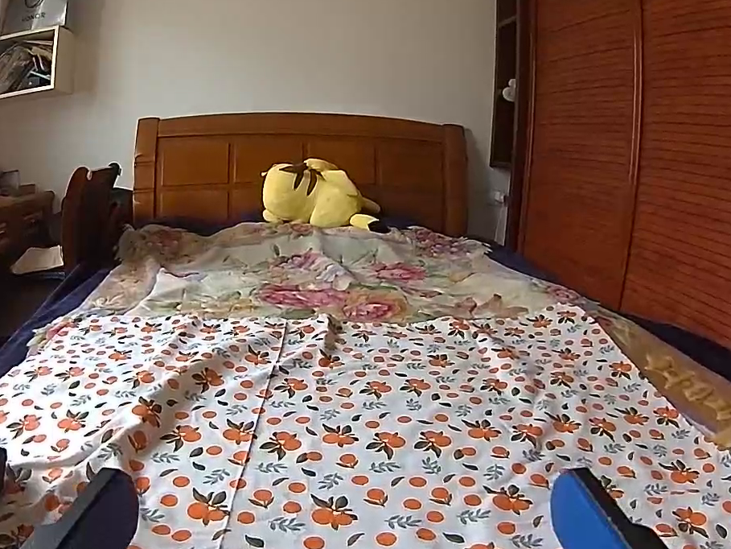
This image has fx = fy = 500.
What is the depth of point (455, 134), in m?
2.003
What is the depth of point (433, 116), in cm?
200.4
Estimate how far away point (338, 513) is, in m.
0.469
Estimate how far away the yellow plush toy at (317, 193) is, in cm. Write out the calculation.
True span ≈ 36.3 cm
Endpoints: (261, 193), (361, 193)
Span in the image = 361 − 261 = 100 px
Distance from the camera = focal length × true span ÷ span in the image = 500 × 36.3 ÷ 100 = 181.5 cm
